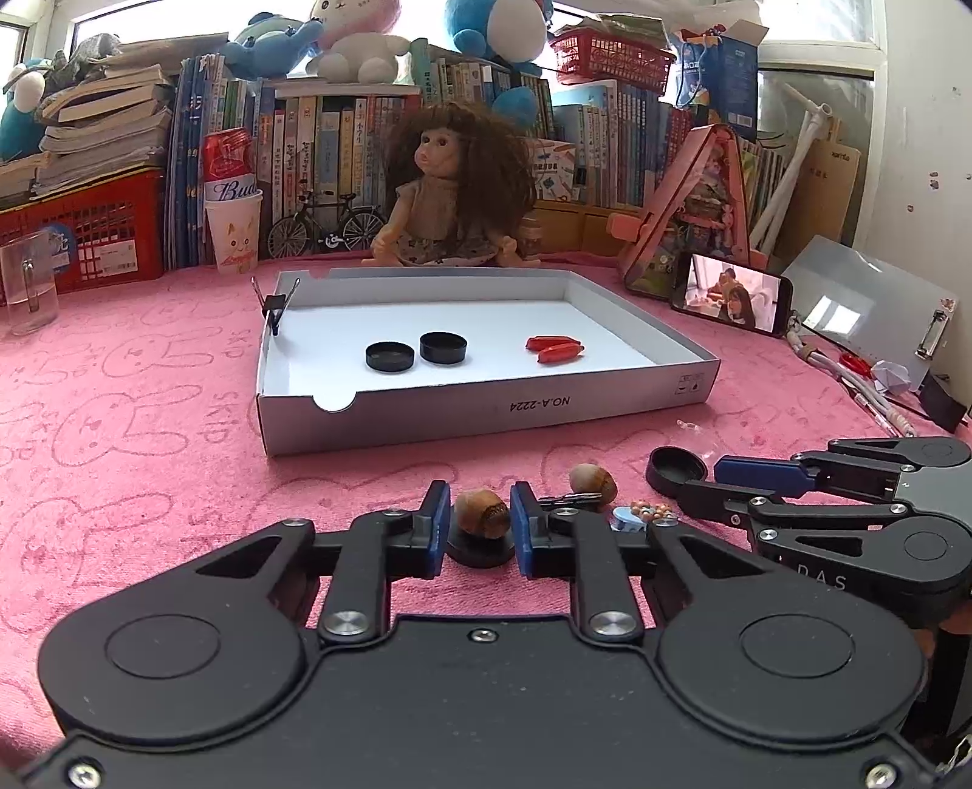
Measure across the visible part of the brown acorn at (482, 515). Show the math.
Real size ≈ 1.8 cm
Opposite edges: (482, 489), (482, 536)
Size in the image = 536 - 489 = 47 px
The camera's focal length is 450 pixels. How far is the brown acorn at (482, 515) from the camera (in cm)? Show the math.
Depth = focal length × real size / size in the image = 450 × 1.8 / 47 = 17.2 cm
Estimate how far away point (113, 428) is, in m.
0.204
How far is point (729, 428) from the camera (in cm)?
28.4
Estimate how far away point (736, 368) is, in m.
0.383
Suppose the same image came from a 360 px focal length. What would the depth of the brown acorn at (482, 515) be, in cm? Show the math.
Depth = focal length × real size / size in the image = 360 × 1.8 / 47 = 13.8 cm
